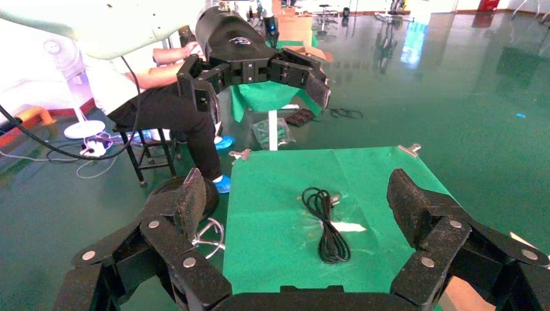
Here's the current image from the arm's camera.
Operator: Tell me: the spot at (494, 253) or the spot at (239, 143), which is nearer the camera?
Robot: The spot at (494, 253).
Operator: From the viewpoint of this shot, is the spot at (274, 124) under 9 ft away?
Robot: yes
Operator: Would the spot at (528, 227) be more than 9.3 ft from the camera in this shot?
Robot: no
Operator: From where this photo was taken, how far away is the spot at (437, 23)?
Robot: That's 18.4 ft.
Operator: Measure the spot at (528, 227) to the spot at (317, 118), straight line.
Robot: Best guess: 5.3 ft.
